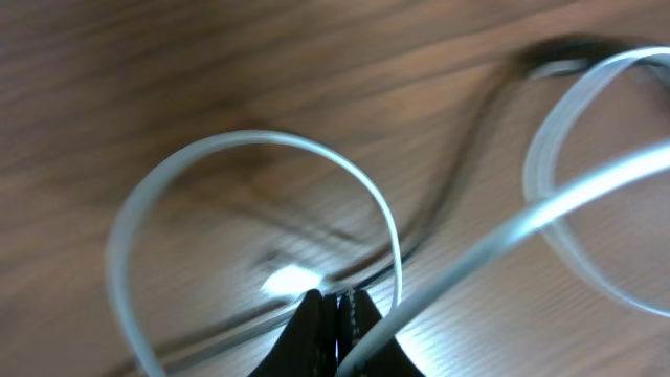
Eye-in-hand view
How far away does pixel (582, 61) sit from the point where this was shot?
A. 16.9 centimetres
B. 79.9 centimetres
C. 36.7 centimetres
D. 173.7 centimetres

A

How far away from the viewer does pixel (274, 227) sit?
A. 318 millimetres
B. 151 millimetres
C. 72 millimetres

B

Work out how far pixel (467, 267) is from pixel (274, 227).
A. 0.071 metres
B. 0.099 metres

B

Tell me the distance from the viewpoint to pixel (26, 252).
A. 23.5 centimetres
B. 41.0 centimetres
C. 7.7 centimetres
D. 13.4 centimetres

D

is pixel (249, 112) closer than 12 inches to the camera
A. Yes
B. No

A

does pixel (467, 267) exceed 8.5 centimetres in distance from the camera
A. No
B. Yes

B

